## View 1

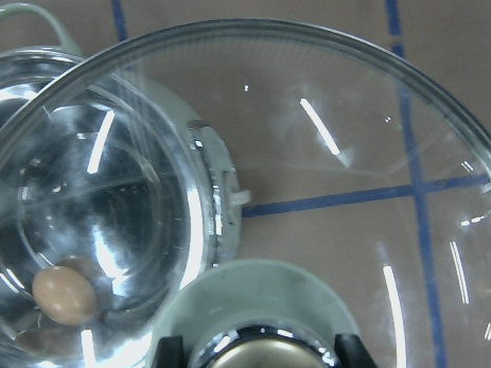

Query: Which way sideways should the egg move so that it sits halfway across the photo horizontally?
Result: right
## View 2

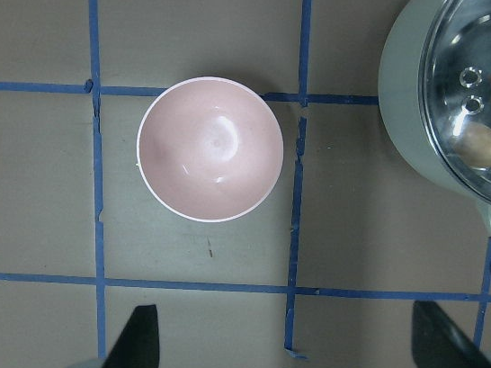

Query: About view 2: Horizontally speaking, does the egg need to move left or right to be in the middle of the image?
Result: left
